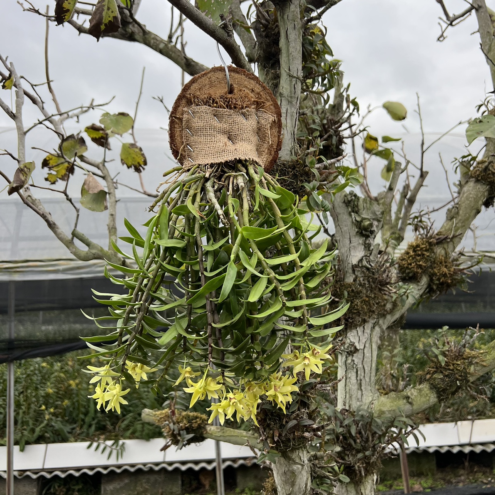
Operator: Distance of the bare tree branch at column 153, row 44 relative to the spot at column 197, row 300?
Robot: 520 mm
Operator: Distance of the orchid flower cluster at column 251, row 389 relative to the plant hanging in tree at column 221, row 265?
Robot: 134 mm
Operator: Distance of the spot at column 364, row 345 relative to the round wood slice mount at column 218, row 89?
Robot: 619 mm
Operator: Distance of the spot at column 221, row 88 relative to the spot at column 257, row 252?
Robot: 252 mm
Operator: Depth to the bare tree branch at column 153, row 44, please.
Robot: 1024 mm
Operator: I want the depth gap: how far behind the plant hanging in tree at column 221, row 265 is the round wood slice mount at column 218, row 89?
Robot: 108 mm
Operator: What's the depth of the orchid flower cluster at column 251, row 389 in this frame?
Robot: 679 mm
